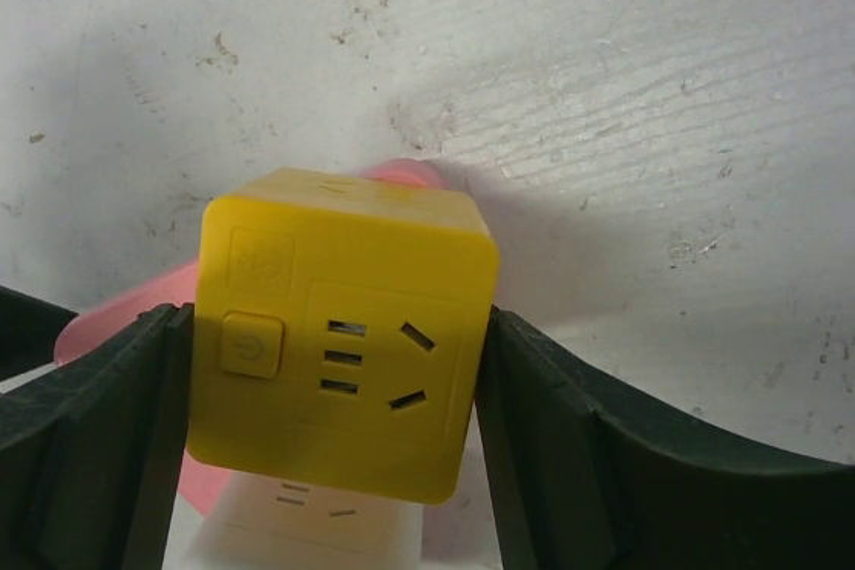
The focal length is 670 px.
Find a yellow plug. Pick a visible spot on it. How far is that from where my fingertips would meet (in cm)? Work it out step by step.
Where the fingertips would meet: pixel (333, 319), depth ≈ 14.9 cm
Yellow plug: pixel (345, 261), depth ≈ 12.8 cm
Ahead = object depth - fingertip depth = 12.8 - 14.9 = -2.1 cm
Right of the fingertips ≈ 0.3 cm
Down from the fingertips ≈ -1.4 cm
Distance = √(ahead² + right² + down²) = √((-2.1)² + 0.3² + (-1.4)²) = 2.5 cm
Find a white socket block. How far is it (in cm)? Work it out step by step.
Pixel: (296, 544)
Edge pixels: (193, 539), (420, 539)
Size in pixels = 420 - 193 = 227 px
True size ≈ 5.7 cm
Depth = focal length · true size / size in pixels = 670 · 5.7 / 227 = 16.8 cm
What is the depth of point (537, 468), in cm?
9.9
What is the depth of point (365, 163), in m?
0.228
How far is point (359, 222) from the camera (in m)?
0.127
